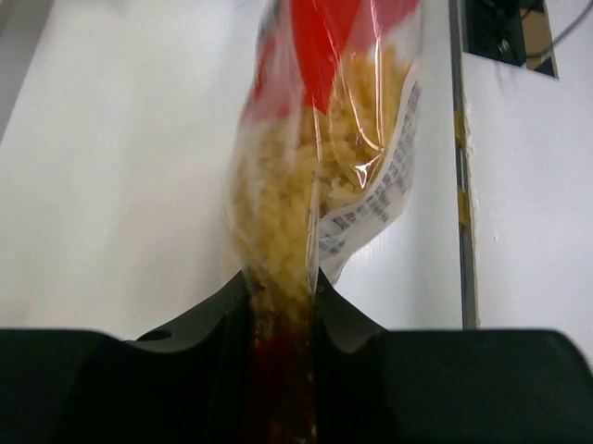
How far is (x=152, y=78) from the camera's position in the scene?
330 mm

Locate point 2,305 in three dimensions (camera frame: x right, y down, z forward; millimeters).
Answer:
(-208, 57, 254)

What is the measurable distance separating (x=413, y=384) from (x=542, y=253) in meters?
0.399

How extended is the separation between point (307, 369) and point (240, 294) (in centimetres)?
2.8

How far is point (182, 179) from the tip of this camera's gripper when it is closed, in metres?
0.190

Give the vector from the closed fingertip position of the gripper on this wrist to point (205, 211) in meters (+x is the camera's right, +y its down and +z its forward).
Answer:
(-0.070, -0.028, 0.153)

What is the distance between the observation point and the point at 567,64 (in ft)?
1.470

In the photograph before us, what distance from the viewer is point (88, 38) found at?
1.083ft

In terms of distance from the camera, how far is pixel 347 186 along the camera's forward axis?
0.111 m

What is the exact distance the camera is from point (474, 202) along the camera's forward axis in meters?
0.357

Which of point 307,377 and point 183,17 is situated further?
point 183,17

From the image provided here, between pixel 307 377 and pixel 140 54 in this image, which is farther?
pixel 140 54

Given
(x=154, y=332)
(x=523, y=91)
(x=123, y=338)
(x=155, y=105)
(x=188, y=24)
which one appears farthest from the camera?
(x=523, y=91)

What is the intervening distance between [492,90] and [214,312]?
1.431 feet

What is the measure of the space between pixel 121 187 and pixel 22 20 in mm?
185

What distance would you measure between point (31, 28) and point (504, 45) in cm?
49.7

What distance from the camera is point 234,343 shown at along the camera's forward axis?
0.094 metres

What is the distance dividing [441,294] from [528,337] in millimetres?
312

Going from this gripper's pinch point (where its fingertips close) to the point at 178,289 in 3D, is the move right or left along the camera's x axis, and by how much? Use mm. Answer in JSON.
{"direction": "left", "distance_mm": 85}

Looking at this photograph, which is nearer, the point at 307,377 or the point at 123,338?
the point at 307,377

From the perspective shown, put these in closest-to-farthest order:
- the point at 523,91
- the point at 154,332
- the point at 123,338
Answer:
the point at 154,332
the point at 123,338
the point at 523,91

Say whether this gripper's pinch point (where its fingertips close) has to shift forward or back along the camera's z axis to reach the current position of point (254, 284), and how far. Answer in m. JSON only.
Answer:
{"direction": "back", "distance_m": 0.042}

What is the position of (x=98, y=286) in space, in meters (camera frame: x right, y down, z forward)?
(-0.148, 0.046, 0.270)

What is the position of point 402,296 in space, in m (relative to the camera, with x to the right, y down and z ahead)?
(0.092, 0.062, 0.315)

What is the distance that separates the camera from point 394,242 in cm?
32.8

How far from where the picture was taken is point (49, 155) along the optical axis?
0.955ft

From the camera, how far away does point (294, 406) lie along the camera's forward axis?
9.7cm
